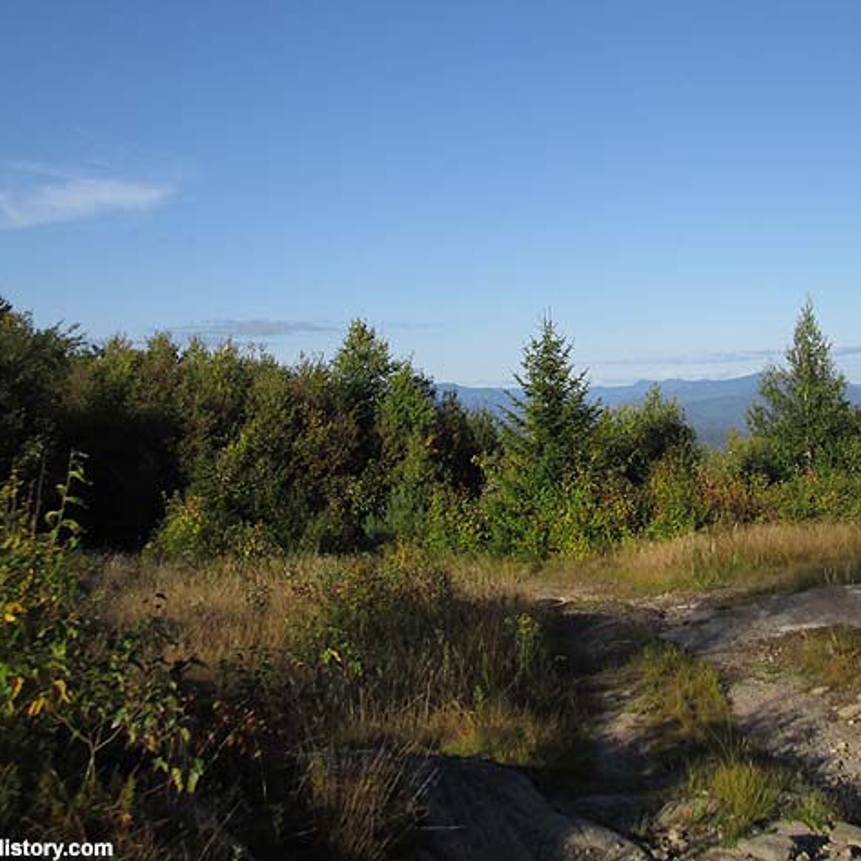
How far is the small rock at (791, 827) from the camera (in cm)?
563.7
